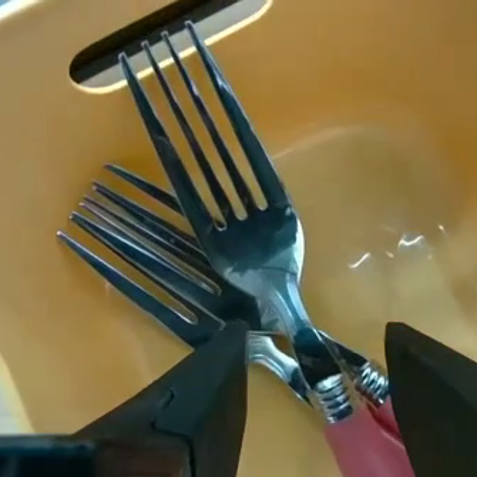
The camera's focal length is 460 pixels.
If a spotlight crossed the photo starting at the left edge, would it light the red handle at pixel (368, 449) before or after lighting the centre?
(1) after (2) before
1
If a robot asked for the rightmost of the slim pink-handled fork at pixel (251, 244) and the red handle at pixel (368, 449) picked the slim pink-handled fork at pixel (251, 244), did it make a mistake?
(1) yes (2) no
1
